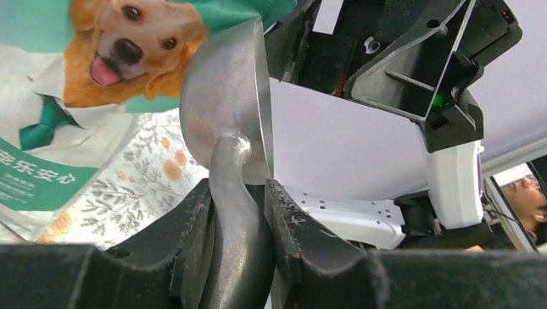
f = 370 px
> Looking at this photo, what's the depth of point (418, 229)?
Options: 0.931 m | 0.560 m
0.560 m
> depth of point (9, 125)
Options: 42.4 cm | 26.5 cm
26.5 cm
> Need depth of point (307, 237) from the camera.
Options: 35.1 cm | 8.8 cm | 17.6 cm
8.8 cm
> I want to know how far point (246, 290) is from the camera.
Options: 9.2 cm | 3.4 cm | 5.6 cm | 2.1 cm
9.2 cm
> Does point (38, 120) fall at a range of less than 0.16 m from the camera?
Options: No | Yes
No
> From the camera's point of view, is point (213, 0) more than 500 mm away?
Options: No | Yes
No
